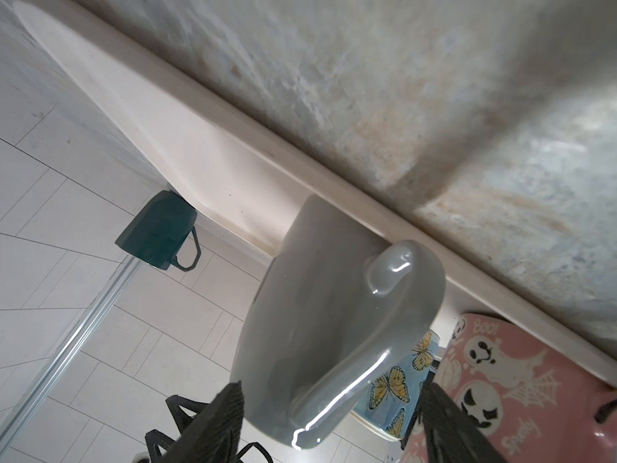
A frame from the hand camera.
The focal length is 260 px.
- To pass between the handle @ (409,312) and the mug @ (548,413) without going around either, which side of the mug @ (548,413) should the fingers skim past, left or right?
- left
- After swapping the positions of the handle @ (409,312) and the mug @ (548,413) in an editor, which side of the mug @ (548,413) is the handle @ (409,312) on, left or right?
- right
